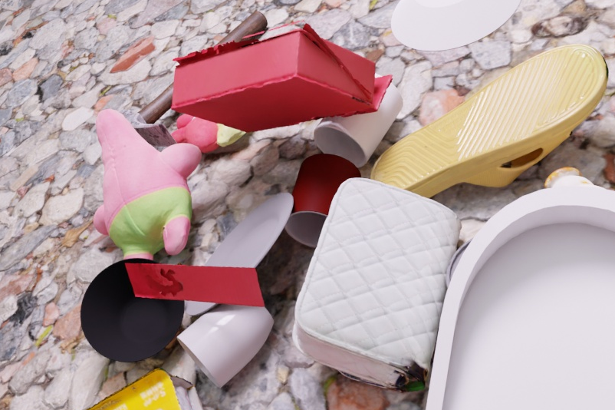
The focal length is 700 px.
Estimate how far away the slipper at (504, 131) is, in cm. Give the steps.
Edges: (391, 185), (600, 51)
Actual size across the view ≈ 26.5 cm
Size in the image = sqrt((600 - 391)^2 + (185 - 51)^2) = 248 px
Distance = focal length * actual size / size in the image = 700 * 26.5 / 248 = 74.8 cm
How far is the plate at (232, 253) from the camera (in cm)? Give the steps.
Edges: (293, 198), (185, 307)
Actual size across the view ≈ 17.4 cm
Size in the image = sqrt((293 - 185)^2 + (307 - 198)^2) = 153 px
Distance = focal length * actual size / size in the image = 700 * 17.4 / 153 = 79.6 cm
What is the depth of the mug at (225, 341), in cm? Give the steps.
Edges: (198, 368), (265, 307)
Actual size across the view ≈ 9.8 cm
Size in the image = sqrt((265 - 198)^2 + (368 - 307)^2) = 91 px
Distance = focal length * actual size / size in the image = 700 * 9.8 / 91 = 75.4 cm
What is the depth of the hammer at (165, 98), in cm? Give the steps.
Edges: (138, 133), (267, 20)
Actual size across the view ≈ 25.4 cm
Size in the image = sqrt((267 - 138)^2 + (133 - 20)^2) = 171 px
Distance = focal length * actual size / size in the image = 700 * 25.4 / 171 = 104.0 cm
